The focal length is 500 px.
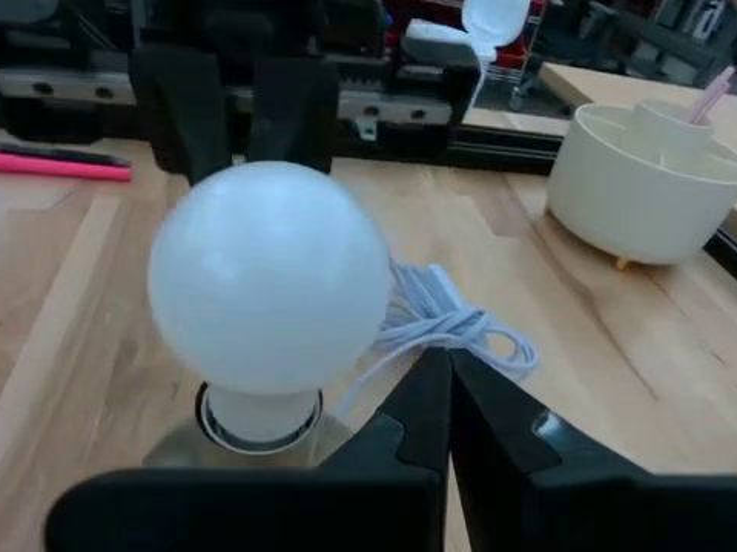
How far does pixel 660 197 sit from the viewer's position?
36.1cm

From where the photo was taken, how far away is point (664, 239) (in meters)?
0.381

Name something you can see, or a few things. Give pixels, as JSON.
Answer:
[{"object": "bulb", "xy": [267, 284]}]

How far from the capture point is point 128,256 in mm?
325

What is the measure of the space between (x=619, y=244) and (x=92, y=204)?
0.401 meters

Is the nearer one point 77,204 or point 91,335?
point 91,335

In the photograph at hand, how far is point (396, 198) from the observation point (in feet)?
1.444

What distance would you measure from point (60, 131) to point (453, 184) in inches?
13.50

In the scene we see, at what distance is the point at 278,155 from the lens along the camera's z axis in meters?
0.172

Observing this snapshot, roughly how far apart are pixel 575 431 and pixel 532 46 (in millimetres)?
3442

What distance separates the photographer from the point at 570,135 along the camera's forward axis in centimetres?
41.0

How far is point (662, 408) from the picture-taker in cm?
29.3

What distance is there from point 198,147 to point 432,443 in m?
0.138

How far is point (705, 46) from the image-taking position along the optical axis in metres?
2.875

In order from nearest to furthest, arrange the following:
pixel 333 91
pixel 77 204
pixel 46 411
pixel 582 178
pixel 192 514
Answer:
pixel 192 514 → pixel 333 91 → pixel 46 411 → pixel 77 204 → pixel 582 178

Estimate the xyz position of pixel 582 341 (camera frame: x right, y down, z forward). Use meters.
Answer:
(0.146, 0.045, 0.330)

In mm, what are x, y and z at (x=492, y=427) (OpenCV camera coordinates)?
(17, 21, 69)

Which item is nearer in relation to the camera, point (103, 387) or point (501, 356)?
point (103, 387)
